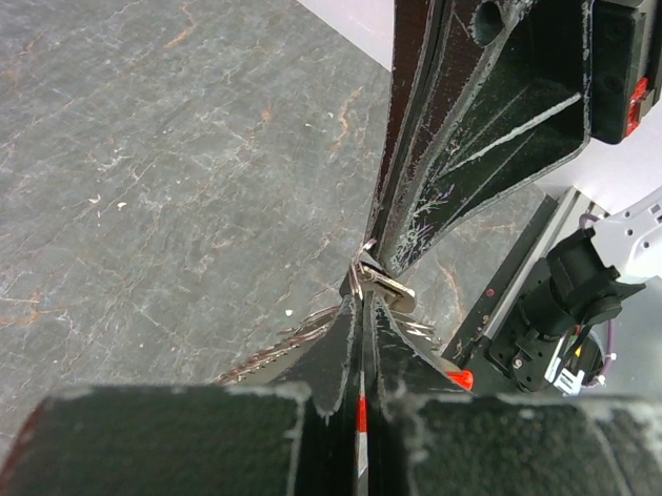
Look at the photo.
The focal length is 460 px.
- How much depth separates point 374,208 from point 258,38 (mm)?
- 568 millimeters
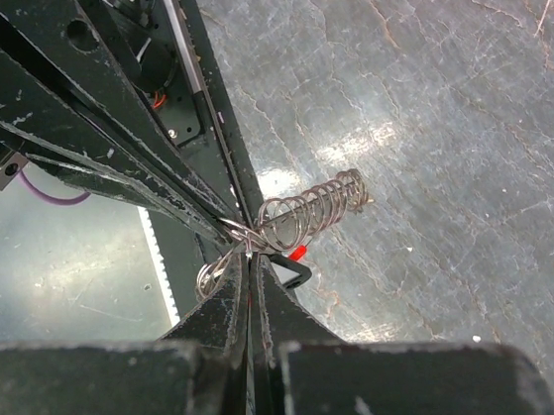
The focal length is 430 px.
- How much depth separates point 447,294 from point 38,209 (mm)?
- 174 millimeters
